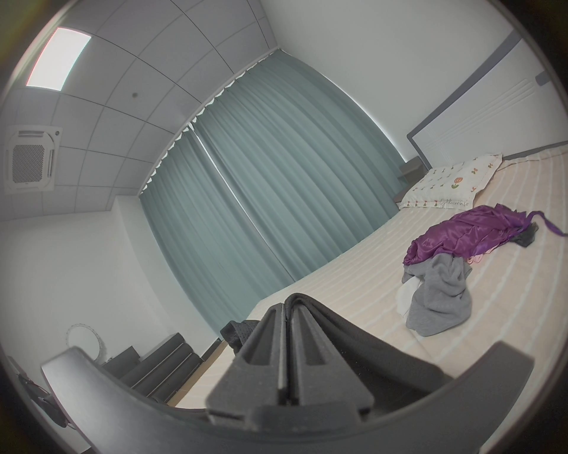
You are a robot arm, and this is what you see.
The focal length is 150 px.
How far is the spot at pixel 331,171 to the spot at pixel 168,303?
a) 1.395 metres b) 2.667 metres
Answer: b) 2.667 metres
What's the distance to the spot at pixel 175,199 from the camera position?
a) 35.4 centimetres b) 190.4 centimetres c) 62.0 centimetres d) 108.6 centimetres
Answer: b) 190.4 centimetres
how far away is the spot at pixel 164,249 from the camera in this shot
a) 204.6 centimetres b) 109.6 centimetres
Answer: a) 204.6 centimetres
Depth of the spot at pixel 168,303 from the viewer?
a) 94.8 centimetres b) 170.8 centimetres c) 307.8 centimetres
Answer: b) 170.8 centimetres
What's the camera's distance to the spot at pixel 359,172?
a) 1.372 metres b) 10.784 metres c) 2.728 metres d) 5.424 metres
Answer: a) 1.372 metres
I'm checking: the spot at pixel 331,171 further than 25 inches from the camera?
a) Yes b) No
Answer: a) Yes
